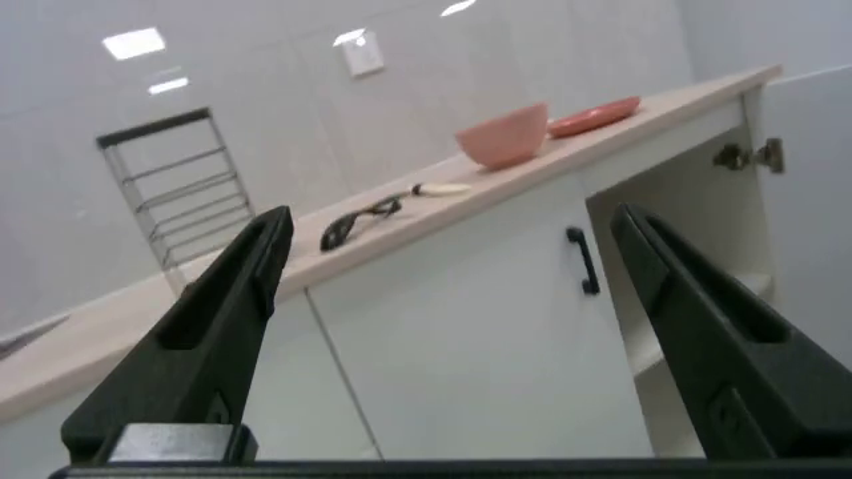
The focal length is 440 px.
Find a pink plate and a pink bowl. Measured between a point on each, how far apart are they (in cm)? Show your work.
Pink plate: pixel (593, 119), depth ≈ 72.7 cm
Pink bowl: pixel (501, 141), depth ≈ 63.6 cm
Offset across the image ≈ 18.3 cm
Depth offset = 72.7 - 63.6 = 9.1 cm
Distance = sqrt(offset across the image^2 + depth offset^2) = sqrt(18.3^2 + 9.1^2) = 20.4 cm
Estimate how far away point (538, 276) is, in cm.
60.3
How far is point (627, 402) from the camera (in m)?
0.680
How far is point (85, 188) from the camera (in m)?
0.908
